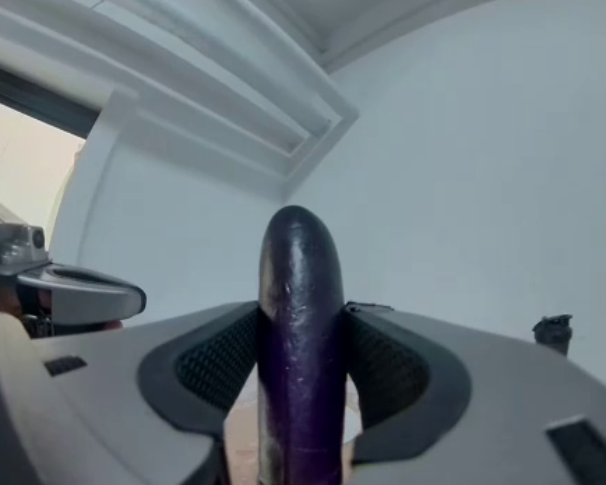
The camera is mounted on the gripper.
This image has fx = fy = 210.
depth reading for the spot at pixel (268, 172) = 123.8cm
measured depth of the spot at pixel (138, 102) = 66.3cm
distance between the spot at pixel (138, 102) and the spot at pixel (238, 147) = 56.5cm
